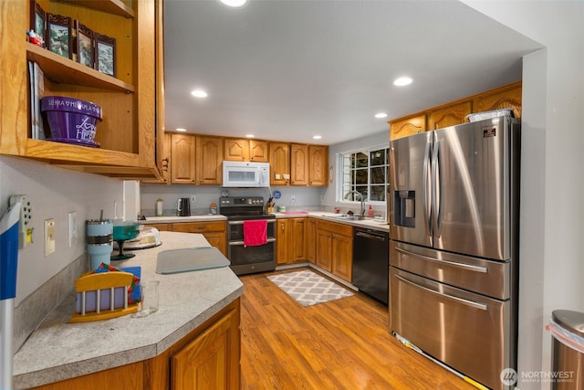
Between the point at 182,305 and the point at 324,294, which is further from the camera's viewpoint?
the point at 324,294

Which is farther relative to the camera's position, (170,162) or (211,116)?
(170,162)

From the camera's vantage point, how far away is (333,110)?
2.85 meters

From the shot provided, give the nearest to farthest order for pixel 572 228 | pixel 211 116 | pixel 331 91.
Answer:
pixel 572 228
pixel 331 91
pixel 211 116

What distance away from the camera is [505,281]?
164 cm

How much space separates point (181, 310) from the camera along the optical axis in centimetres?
91

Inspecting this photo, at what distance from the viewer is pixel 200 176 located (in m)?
4.09

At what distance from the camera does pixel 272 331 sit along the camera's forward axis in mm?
2424

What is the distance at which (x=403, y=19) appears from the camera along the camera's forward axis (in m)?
1.32

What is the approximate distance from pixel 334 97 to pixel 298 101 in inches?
13.5

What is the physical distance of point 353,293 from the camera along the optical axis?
3.32 meters

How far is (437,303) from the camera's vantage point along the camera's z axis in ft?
6.45

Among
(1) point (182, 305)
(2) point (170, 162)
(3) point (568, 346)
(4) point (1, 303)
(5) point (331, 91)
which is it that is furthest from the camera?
(2) point (170, 162)

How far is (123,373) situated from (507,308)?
202 cm

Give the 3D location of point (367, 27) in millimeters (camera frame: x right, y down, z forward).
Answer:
(392, -869, 1391)

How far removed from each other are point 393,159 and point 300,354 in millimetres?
1779

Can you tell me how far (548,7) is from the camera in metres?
1.59

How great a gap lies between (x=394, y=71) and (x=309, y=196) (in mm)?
3506

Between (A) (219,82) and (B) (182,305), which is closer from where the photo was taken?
(B) (182,305)

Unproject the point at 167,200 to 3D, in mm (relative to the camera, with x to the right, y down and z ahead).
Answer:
(-1946, 86, 4176)

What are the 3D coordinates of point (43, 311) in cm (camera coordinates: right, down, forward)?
(-78, 37, 84)

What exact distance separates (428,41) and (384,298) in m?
2.43

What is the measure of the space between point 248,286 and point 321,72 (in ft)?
9.11
